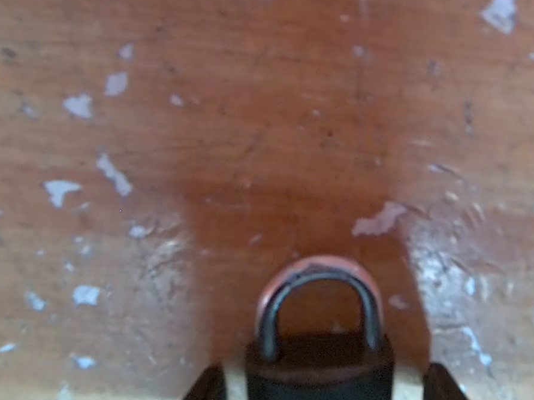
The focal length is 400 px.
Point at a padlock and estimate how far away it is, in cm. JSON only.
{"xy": [320, 379], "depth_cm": 8.4}
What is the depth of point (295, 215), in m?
0.085
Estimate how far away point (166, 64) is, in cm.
7.4
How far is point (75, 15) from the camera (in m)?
0.071
